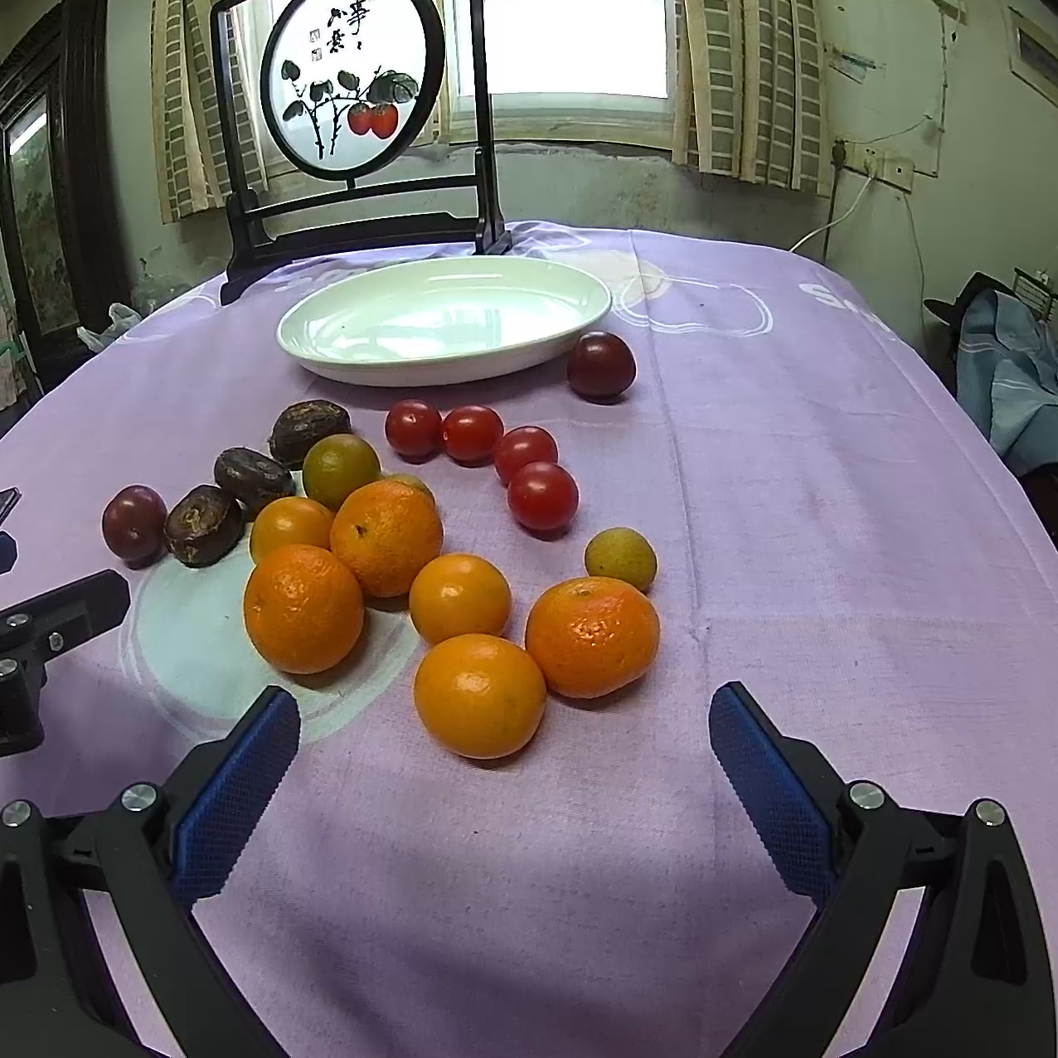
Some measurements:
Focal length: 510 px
1. quick check: the white plate at [446, 318] or the purple cloth at [589, 895] closer to cam?
[a] the purple cloth
[b] the white plate
a
2. Of the red cherry tomato at [543, 491] and the small orange fruit at [478, 692], which one is farther from the camera?
[a] the red cherry tomato
[b] the small orange fruit
a
3. Can I get the width of the small orange fruit at [478, 692]?
[a] 39 mm
[b] 84 mm
a
4. Do you know how wide the red cherry tomato at [543, 491] is?
[a] 54 mm
[b] 29 mm
b
